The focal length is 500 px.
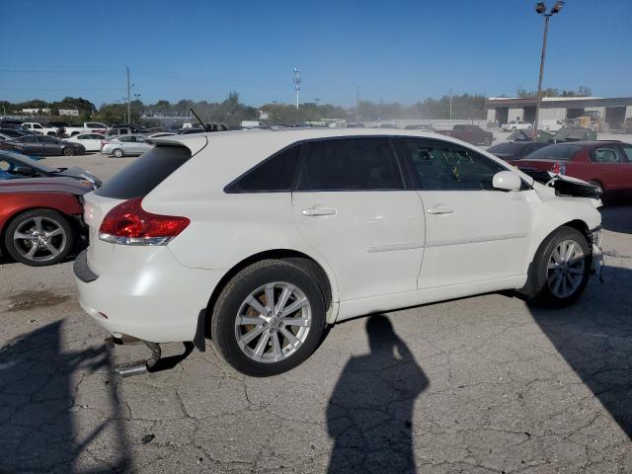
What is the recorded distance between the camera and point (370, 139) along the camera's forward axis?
3828mm

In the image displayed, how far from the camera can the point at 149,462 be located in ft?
8.37

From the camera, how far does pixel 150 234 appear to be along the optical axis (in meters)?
2.98

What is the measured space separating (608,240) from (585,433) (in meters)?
5.64

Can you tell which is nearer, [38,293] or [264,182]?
[264,182]

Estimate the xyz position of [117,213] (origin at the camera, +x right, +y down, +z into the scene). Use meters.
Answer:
(-1.23, -0.14, 3.07)

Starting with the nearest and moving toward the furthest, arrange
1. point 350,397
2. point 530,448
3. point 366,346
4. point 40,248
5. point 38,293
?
point 530,448 < point 350,397 < point 366,346 < point 38,293 < point 40,248

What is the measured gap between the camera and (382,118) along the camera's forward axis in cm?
4984

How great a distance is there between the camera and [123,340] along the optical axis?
10.5ft

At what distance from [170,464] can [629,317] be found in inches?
157

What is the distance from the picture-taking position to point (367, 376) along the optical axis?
3.40 meters

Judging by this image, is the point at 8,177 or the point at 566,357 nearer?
the point at 566,357

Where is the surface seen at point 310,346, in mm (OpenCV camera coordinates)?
(-38, 761, 3473)

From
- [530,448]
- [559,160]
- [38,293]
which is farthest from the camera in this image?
[559,160]

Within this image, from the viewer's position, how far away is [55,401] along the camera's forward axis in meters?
3.11

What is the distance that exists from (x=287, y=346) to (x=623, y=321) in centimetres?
297

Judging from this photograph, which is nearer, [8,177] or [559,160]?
[8,177]

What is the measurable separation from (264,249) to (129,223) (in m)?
0.83

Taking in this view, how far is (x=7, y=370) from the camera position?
138 inches

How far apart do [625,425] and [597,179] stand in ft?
29.8

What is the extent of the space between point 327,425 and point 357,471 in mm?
418

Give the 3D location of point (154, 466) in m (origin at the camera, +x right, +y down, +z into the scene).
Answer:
(-0.82, 1.16, 2.52)

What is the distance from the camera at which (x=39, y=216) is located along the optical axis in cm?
599
